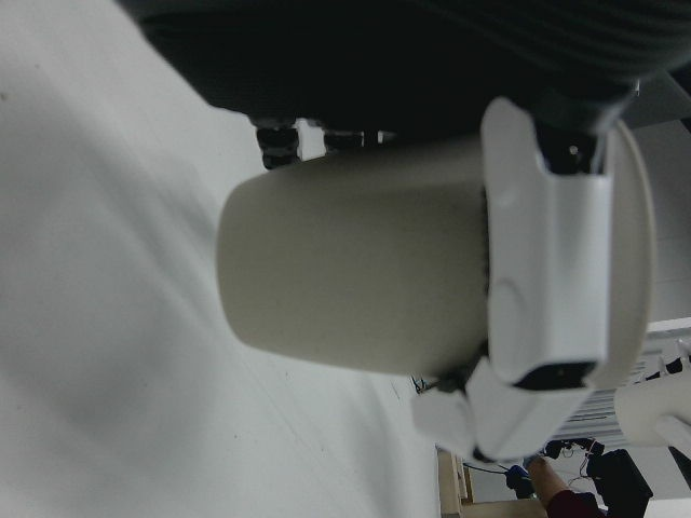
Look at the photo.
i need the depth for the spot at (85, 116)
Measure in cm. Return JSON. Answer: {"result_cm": 20.4}
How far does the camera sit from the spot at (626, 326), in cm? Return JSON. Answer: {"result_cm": 9.6}
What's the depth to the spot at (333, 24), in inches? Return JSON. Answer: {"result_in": 3.1}
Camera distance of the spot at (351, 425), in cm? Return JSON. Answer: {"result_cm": 47.7}
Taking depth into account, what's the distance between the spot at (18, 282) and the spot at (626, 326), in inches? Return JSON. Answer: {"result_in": 6.7}
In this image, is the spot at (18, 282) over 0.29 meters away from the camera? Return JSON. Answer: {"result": false}
